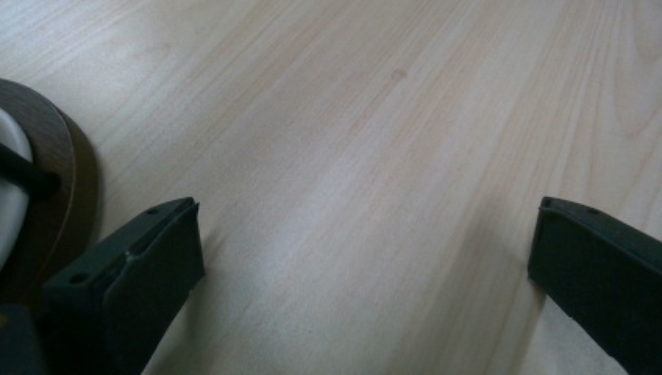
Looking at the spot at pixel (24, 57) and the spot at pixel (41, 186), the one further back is the spot at pixel (24, 57).
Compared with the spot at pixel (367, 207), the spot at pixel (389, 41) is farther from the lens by 3.4 cm.
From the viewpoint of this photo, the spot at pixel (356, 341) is 9.3 cm away.
